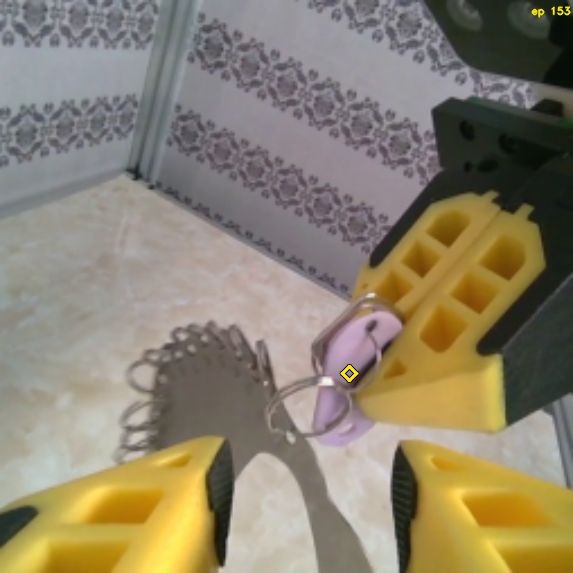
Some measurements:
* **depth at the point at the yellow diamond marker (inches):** 5
